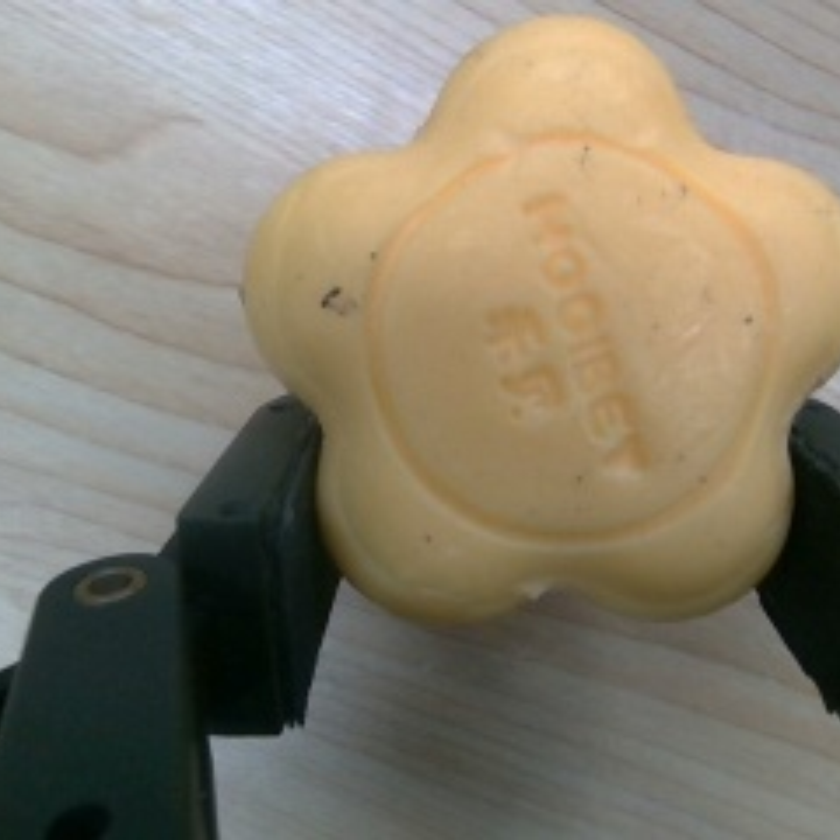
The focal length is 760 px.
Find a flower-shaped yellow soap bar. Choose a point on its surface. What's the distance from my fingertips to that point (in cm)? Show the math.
Where the fingertips would meet: pixel (555, 463), depth ≈ 11.2 cm
Flower-shaped yellow soap bar: pixel (554, 288), depth ≈ 6.3 cm
Forward = object depth - fingertip depth = 6.3 - 11.2 = -4.9 cm
Right of the fingertips ≈ -0.4 cm
Down from the fingertips ≈ -1.7 cm
Straight-line distance = √(forward² + right² + down²) = √((-4.9)² + (-0.4)² + (-1.7)²) = 5.2 cm
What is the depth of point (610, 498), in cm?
6.7
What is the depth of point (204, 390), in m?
0.121
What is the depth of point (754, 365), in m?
0.065
